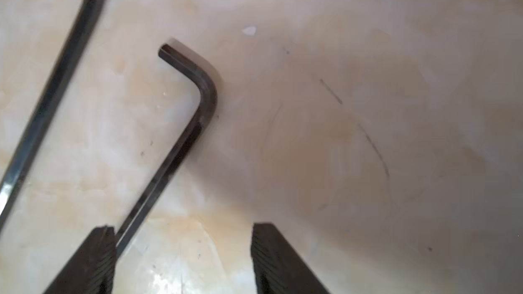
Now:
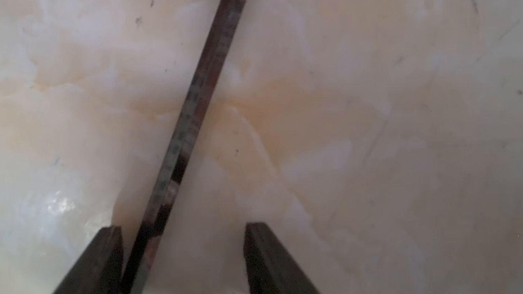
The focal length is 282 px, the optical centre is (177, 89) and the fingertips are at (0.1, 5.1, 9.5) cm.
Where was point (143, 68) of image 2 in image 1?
[141, 185]
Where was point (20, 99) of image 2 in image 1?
[71, 195]
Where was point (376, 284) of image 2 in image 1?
out of view
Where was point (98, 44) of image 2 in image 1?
[117, 166]
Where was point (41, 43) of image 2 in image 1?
[86, 161]
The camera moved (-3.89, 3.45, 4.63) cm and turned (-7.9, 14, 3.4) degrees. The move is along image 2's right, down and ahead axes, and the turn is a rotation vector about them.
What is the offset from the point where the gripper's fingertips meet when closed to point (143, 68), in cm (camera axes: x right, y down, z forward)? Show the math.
In image 1: (141, 185)
Lens distortion: small, but non-square pixels can throw off triangulation
Depth ~ 9.3 cm
Right of the camera = (x - centre x) * depth / focal length = (143 - 177) * 9.3 / 282 = -1.1 cm
Down from the camera = (y - centre y) * depth / focal length = (68 - 89) * 9.3 / 282 = -0.7 cm
From the fingertips = (right, down, depth) - fingertips = (-1.1, -0.7, 9.3) - (0.1, 5.1, 9.5) = (-1.2, -5.8, -0.2) cm
Between the fingers? no
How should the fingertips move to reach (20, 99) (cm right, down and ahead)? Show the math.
In image 1: (71, 195)
Lens distortion: small, but non-square pixels can throw off triangulation
Depth ~ 9.5 cm
Right of the camera = (x - centre x) * depth / focal length = (20 - 177) * 9.5 / 282 = -5.3 cm
Down from the camera = (y - centre y) * depth / focal length = (99 - 89) * 9.5 / 282 = 0.3 cm
From the fingertips = (right, down, depth) - fingertips = (-5.3, 0.3, 9.5) - (0.1, 5.1, 9.5) = (-5.4, -4.8, 0.0) cm
Between the fingers? no
